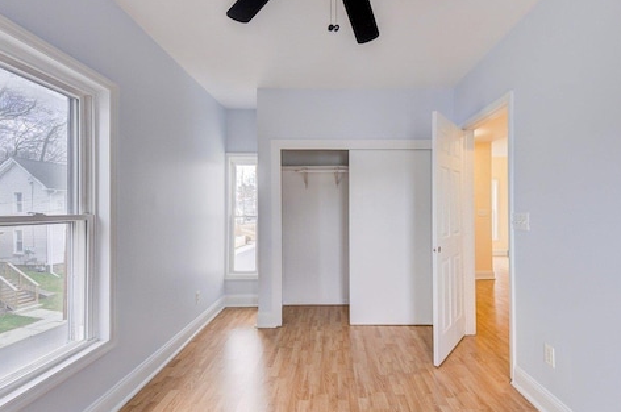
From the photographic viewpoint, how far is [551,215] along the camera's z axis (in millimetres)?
2034

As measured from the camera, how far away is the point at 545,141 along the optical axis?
6.86 ft

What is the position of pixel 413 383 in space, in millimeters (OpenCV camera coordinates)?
(755, 1290, 2446)

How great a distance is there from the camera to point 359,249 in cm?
372

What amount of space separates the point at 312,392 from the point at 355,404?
320 millimetres

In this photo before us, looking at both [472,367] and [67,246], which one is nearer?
[67,246]

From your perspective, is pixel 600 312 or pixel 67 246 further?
pixel 67 246

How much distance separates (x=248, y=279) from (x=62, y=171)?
2.81m

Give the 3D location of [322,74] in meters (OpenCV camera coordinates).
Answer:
(0.13, -1.27, 3.33)

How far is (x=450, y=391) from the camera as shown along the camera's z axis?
2.33 meters

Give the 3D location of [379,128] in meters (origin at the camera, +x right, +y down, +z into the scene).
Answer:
(0.75, -0.84, 3.68)

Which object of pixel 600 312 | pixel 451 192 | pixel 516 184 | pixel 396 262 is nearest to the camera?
pixel 600 312

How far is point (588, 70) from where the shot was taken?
1.73m

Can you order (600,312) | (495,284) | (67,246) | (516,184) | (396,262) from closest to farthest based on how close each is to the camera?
(600,312)
(67,246)
(516,184)
(396,262)
(495,284)

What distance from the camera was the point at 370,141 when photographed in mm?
3666

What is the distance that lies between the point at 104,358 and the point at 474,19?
10.6 ft

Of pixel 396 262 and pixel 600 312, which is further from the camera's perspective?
pixel 396 262

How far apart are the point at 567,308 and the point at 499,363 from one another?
107cm

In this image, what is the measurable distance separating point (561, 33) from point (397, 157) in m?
1.89

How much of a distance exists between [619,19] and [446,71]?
172 cm

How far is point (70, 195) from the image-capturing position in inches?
80.0

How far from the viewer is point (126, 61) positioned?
237 cm

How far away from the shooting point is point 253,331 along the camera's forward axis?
3.57 meters
